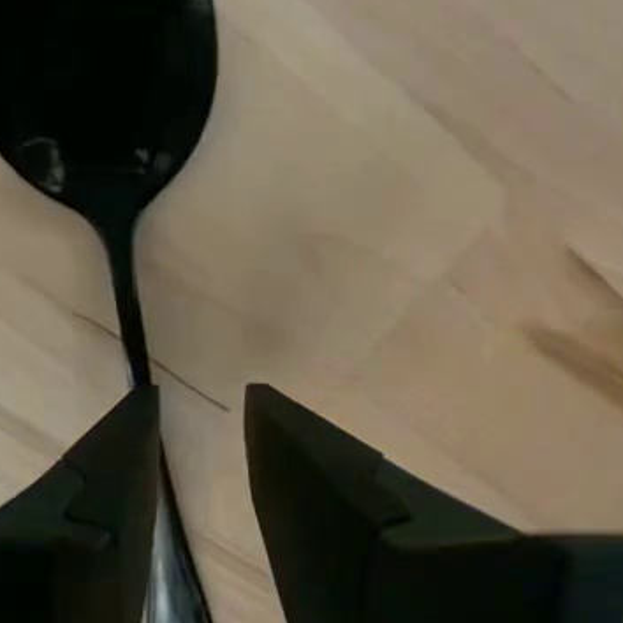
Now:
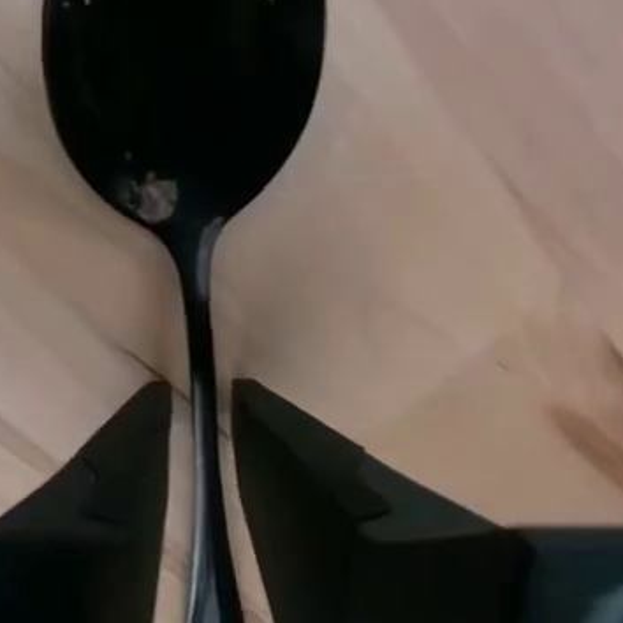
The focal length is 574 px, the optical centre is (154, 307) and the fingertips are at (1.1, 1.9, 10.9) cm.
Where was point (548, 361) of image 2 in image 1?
[511, 278]
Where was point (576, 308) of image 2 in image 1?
[530, 222]
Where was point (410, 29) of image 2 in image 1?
out of view
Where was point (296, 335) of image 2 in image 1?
[245, 280]
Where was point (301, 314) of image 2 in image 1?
[246, 258]
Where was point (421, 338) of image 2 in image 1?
[372, 271]
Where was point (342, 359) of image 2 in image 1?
[295, 301]
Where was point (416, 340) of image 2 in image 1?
[367, 273]
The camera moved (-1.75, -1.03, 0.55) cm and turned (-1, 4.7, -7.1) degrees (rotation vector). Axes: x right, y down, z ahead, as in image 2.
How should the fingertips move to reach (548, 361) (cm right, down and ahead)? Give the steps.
In image 1: (511, 278)
Lens distortion: small
Corrected for the turn = (511, 278) rotated by (1, -4.7, 7.1) degrees = (450, 309)
Disparity in x = 450 - 548 = -98 px
Pixels from centre = 450 - 154 = 296 px
Depth = (focal length * move right - pixels from centre * move ahead) / disparity = (574 * (-1.75) - 296 * 0.55) / (-98) = (-1004.5 - 162.8) / (-98) = -1167.3 / (-98) = 11.9 cm
Right of the camera = (x - centre x) * depth / focal length = (548 - 154) * 11.9 / 574 = 8.2 cm
Down from the camera = (y - centre y) * depth / focal length = (361 - 307) * 11.9 / 574 = 1.1 cm
Offset = (right, down, depth) - fingertips = (8.2, 1.1, 11.9) - (1.1, 1.9, 10.9) = (7.1, -0.8, 1.0) cm
Between the fingers? no
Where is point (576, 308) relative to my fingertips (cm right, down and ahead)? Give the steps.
In image 1: (530, 222)
Lens distortion: small
Corrected for the turn = (530, 222) rotated by (1, -4.7, 7.1) degrees = (474, 258)
Disparity in x = 474 - 576 = -102 px
Pixels from centre = 474 - 154 = 320 px
Depth = (focal length * move right - pixels from centre * move ahead) / disparity = (574 * (-1.75) - 320 * 0.55) / (-102) = (-1004.5 - 176) / (-102) = -1180.5 / (-102) = 11.6 cm
Right of the camera = (x - centre x) * depth / focal length = (576 - 154) * 11.6 / 574 = 8.5 cm
Down from the camera = (y - centre y) * depth / focal length = (308 - 307) * 11.6 / 574 = 0.0 cm
Offset = (right, down, depth) - fingertips = (8.5, 0.0, 11.6) - (1.1, 1.9, 10.9) = (7.4, -1.9, 0.7) cm
Between the fingers? no
